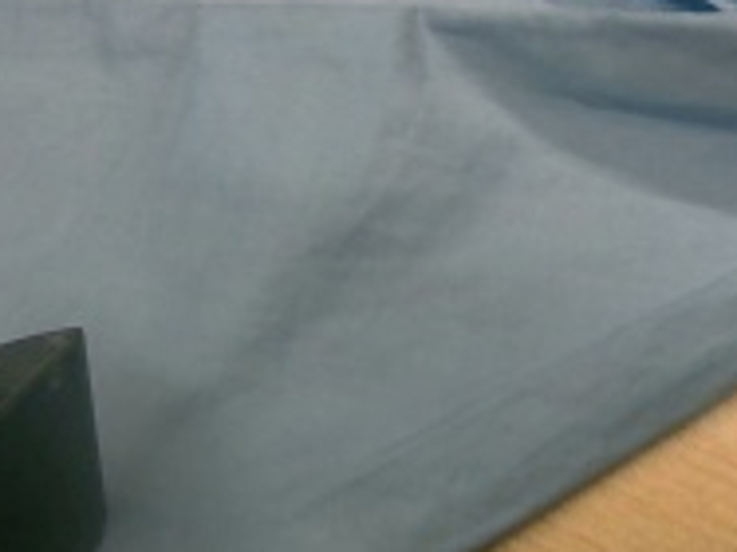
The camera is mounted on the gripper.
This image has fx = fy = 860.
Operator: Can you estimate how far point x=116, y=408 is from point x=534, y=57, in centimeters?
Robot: 6.1
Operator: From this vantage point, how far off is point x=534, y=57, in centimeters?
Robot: 10.0
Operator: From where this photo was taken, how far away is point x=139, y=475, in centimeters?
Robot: 8.6
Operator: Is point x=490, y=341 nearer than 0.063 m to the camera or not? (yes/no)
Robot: No
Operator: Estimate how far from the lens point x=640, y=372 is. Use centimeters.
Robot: 8.6
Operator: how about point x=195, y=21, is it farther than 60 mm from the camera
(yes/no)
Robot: Yes
